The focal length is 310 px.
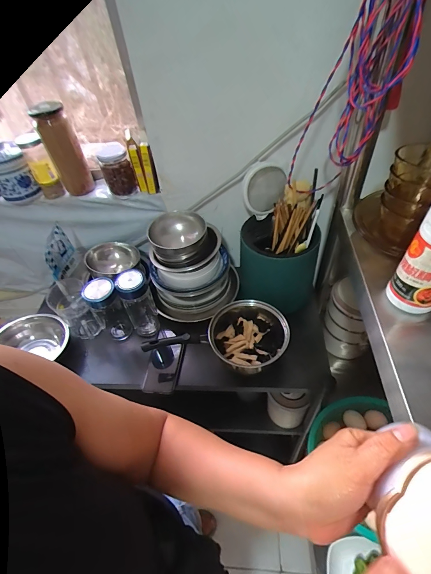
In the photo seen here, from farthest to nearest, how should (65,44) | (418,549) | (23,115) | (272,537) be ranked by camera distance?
(272,537), (23,115), (65,44), (418,549)

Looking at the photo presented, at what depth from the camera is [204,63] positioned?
53.9cm

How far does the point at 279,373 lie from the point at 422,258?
415mm

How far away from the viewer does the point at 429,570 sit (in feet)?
0.599

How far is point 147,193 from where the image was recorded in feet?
2.537

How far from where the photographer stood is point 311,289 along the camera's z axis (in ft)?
2.647

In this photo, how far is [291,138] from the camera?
64.3cm

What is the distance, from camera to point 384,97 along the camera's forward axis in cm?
48.1

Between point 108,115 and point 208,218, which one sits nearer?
point 208,218

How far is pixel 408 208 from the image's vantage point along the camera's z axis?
0.506 meters

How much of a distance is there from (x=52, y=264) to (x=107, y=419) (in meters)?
0.528

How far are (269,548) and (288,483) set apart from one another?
109.9 centimetres

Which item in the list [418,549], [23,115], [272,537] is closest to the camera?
[418,549]

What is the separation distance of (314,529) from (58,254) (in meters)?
0.732

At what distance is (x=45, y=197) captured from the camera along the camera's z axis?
0.809 m

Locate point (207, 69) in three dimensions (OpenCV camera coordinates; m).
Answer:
(-0.015, -0.401, 0.571)

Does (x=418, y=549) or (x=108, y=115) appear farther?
(x=108, y=115)

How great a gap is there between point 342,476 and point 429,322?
340mm

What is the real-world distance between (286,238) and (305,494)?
1.692 feet

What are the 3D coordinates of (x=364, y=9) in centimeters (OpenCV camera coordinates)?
(19.7, -36.7, 41.0)

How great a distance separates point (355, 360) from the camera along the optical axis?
3.122 ft

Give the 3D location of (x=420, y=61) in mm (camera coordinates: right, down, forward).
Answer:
(341, -376, 516)

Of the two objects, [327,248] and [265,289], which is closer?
[327,248]
